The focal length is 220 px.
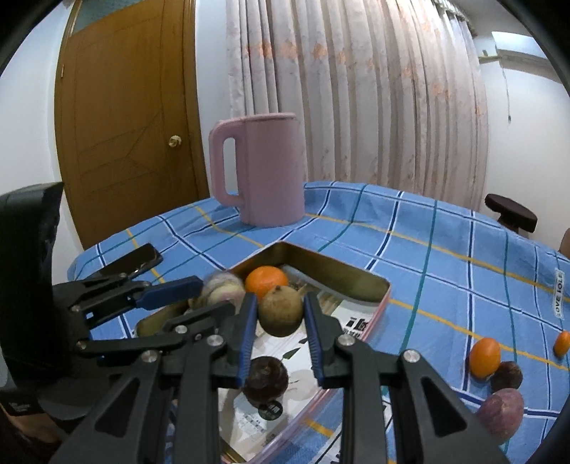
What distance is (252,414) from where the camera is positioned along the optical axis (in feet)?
0.419

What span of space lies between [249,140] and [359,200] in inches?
9.39

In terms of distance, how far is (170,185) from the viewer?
954mm

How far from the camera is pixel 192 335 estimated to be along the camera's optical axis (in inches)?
4.35

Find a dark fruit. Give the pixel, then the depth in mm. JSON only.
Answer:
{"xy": [265, 381], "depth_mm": 127}

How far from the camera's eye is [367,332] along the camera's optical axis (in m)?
0.146

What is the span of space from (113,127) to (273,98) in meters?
0.755

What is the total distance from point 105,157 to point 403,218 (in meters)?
1.128

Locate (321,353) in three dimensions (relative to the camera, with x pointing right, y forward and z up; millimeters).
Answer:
(16, 71, -40)

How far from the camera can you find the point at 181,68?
2.350ft

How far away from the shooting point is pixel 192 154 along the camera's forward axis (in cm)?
95.0

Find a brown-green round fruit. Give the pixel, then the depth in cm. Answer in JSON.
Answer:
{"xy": [280, 315], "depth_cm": 10.8}

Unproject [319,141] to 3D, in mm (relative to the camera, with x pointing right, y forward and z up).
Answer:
(207, 990, 514)

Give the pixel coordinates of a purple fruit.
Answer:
(501, 410)

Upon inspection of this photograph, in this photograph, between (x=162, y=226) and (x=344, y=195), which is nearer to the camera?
(x=162, y=226)

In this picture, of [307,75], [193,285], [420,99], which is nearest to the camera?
[193,285]

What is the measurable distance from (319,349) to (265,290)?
146mm

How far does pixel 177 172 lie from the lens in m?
0.947

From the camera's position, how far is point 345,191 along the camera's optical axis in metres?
0.436

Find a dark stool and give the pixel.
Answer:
(511, 212)

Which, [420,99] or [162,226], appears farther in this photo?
[420,99]
